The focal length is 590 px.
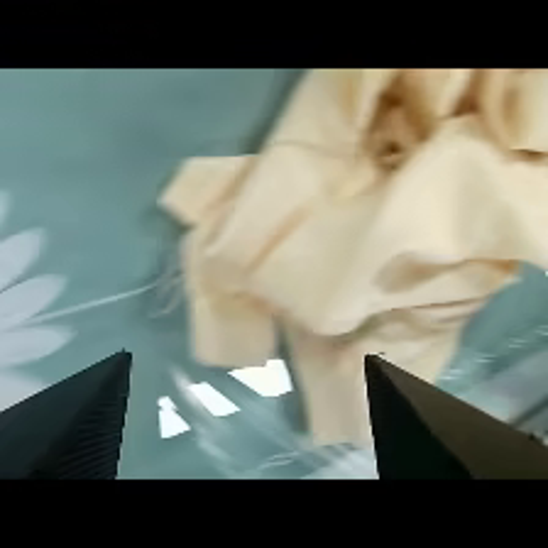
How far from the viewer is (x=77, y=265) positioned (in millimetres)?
232

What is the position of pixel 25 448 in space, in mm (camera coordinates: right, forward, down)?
(-31, 79, 22)

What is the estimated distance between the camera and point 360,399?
0.326 m

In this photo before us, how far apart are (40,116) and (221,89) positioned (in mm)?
77

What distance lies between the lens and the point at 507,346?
42.2 cm

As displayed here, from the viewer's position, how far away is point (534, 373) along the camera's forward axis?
1.487 feet

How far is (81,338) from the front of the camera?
0.239 metres

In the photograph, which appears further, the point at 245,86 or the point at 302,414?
the point at 302,414

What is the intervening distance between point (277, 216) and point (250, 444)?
0.117 metres

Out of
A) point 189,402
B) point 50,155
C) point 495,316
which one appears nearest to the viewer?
point 50,155

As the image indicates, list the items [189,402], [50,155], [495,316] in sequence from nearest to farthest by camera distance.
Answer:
[50,155]
[189,402]
[495,316]

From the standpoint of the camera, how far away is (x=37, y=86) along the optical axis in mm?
211

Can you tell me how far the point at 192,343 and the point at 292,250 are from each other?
66 millimetres

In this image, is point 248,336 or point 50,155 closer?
point 50,155

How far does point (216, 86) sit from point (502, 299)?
260mm

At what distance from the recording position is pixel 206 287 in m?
0.267

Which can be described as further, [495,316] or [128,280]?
[495,316]

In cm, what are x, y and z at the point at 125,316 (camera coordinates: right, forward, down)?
(-5.5, 24.8, 1.4)

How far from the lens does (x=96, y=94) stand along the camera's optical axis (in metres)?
0.223

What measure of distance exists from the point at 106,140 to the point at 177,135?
0.031 meters

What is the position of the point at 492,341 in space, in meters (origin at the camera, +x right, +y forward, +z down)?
(0.166, 0.410, 0.040)

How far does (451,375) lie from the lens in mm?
390
